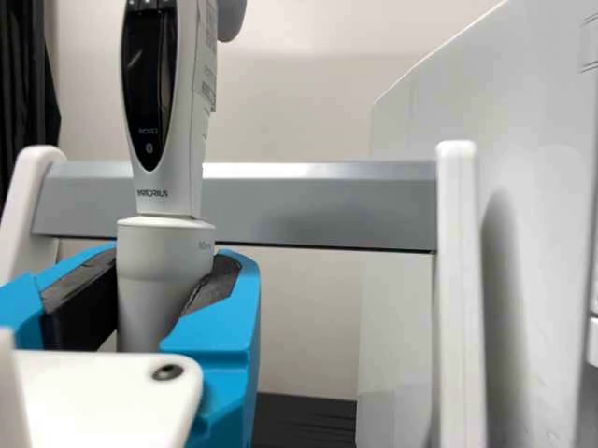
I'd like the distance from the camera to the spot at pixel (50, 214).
Roughly 259 millimetres

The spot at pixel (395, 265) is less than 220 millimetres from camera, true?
No

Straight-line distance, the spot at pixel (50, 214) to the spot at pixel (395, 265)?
Roughly 288 millimetres

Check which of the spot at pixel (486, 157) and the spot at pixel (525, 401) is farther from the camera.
The spot at pixel (486, 157)

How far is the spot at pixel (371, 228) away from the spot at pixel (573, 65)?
Roughly 117 millimetres

